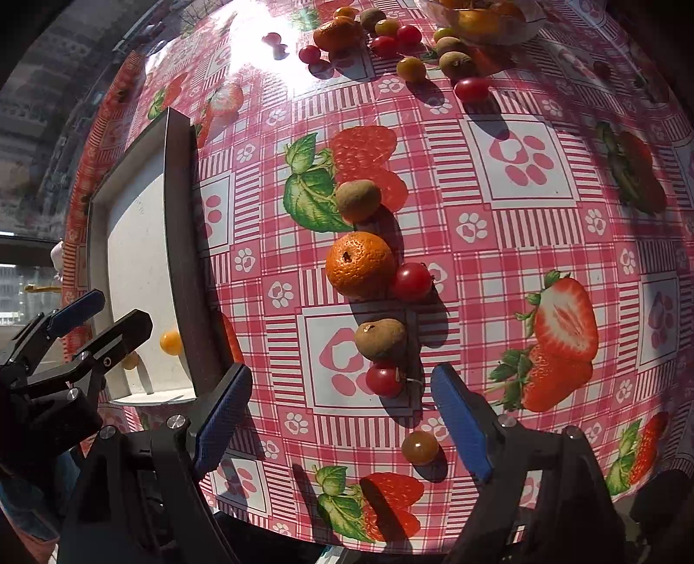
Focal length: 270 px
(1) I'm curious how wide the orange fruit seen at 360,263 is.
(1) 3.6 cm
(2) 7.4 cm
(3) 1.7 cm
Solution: 1
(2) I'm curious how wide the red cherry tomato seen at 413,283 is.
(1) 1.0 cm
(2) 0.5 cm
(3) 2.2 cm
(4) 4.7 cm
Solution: 3
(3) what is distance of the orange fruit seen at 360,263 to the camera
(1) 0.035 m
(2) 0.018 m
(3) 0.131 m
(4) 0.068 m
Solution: 3
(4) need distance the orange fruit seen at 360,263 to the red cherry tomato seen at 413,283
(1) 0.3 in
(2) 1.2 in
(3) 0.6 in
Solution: 2
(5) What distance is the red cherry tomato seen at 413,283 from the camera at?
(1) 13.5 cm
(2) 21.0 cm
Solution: 1
